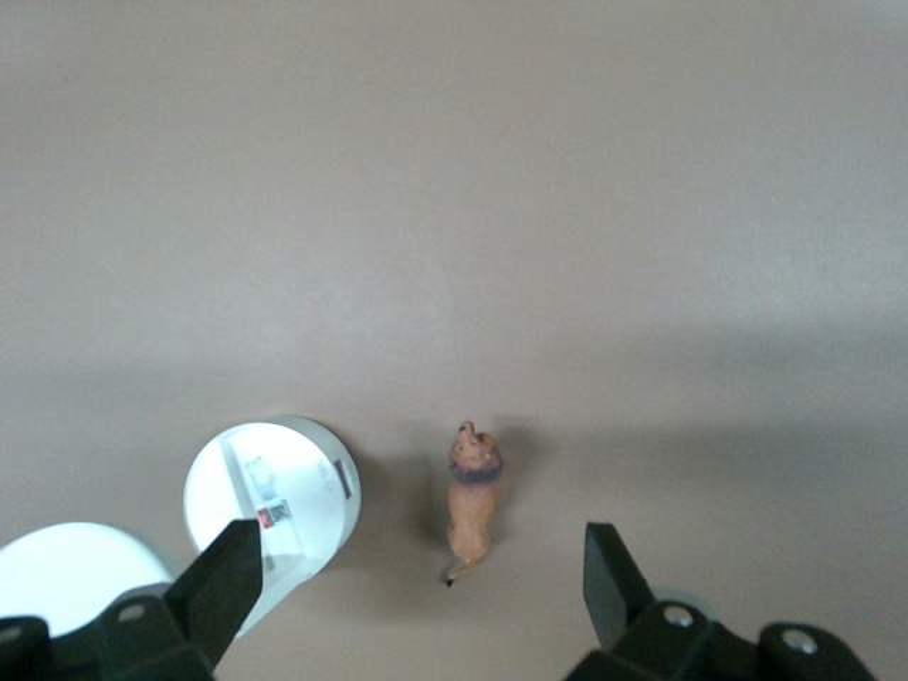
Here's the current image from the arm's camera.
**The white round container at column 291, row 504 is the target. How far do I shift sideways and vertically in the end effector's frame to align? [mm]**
left 104 and down 64

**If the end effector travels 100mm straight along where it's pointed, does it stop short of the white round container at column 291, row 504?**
yes

